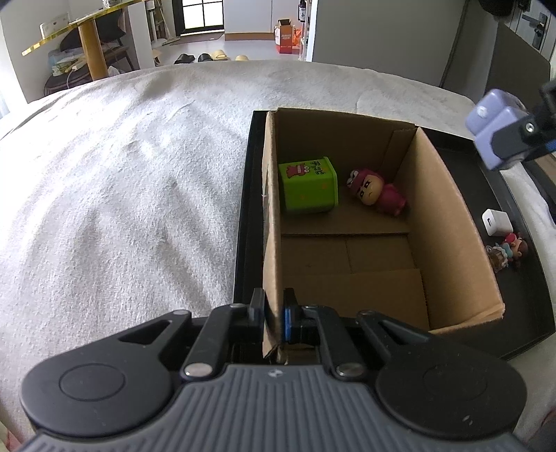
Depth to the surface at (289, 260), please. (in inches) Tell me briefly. Seen from the camera, the surface at (289, 260) lies at a depth of 8.7 inches.
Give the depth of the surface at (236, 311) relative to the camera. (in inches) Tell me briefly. Seen from the camera, the surface at (236, 311) lies at a depth of 3.9 inches.
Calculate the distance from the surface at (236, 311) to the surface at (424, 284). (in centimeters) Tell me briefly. Straight-line distance, the surface at (236, 311) to the surface at (424, 284): 18.3 centimeters.
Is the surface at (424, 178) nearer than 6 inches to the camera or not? nope
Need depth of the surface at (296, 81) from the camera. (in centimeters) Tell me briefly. Seen from the camera, the surface at (296, 81) lies at a depth of 47.2 centimeters.
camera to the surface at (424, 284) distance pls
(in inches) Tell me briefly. The estimated depth of the surface at (424, 284) from the camera is 8.0 inches.
